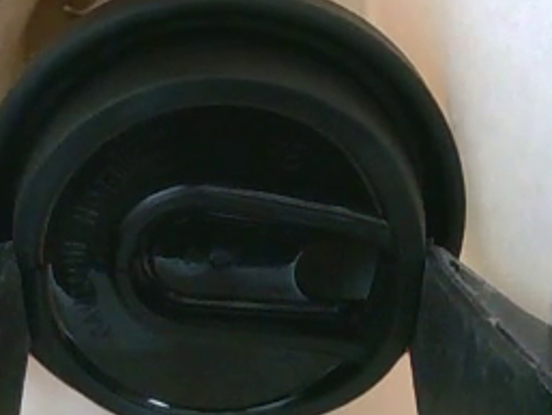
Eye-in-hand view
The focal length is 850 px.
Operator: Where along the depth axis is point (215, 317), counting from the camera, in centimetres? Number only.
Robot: 14.1
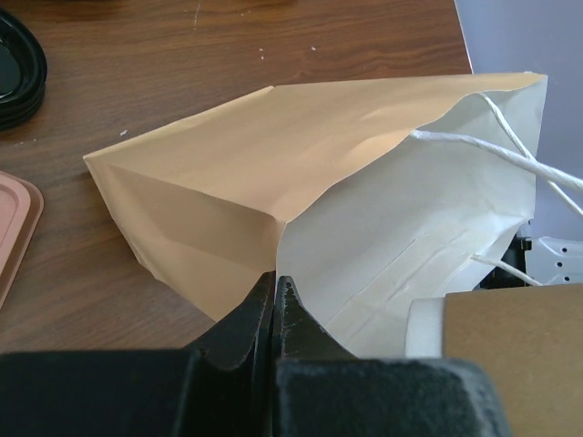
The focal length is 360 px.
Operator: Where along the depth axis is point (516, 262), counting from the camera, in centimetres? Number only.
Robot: 45.7
